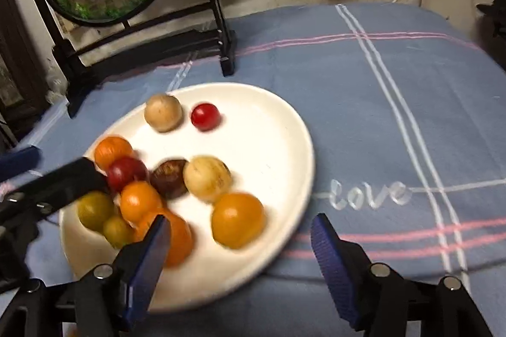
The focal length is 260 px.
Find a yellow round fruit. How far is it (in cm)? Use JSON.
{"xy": [237, 219], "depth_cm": 17.0}
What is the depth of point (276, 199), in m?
0.204
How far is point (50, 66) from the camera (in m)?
1.242
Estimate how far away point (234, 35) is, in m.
0.488
